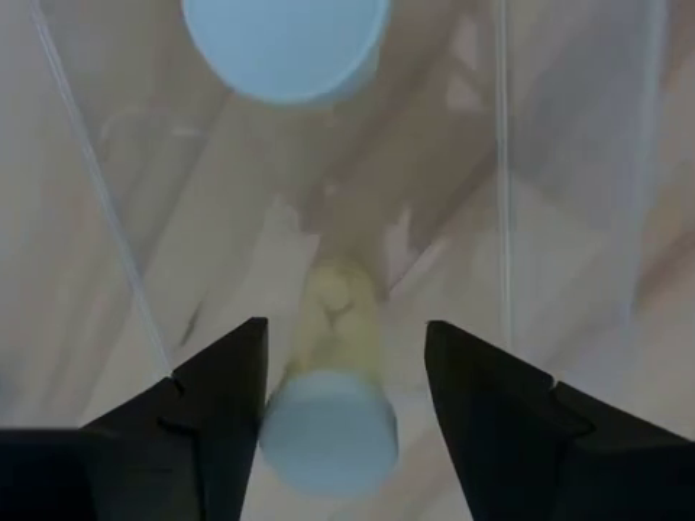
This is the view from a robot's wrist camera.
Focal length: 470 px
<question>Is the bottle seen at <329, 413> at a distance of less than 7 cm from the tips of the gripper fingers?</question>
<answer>yes</answer>
